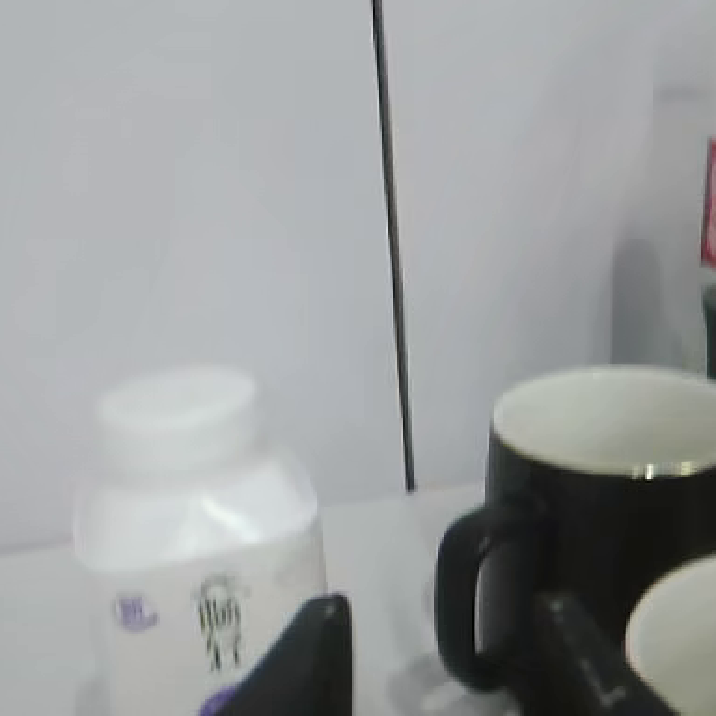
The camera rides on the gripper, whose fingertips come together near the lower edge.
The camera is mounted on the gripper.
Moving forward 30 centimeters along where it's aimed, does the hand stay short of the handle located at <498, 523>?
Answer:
no
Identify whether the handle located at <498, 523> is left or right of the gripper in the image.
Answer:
right
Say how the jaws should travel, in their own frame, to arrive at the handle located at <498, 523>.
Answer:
2.0 centimeters to the right, 4.2 centimeters down, 12.5 centimeters forward
